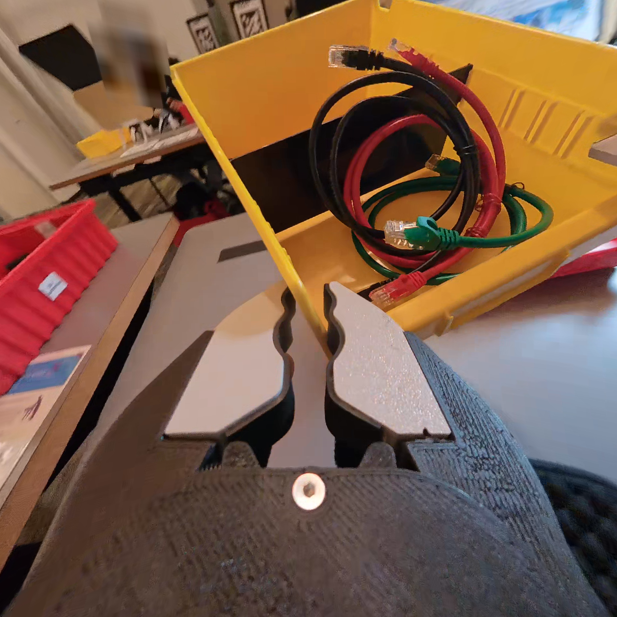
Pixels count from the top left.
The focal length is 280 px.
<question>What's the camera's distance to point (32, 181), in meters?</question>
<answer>3.932 m.</answer>
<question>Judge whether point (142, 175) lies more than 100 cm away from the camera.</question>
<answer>Yes.</answer>
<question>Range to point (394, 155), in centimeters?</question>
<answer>23.2 cm.</answer>
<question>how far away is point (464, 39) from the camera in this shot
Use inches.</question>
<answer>7.9 in.</answer>
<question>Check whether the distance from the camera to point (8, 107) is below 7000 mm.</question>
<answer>Yes.</answer>
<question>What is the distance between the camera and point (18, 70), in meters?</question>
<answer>3.385 m.</answer>
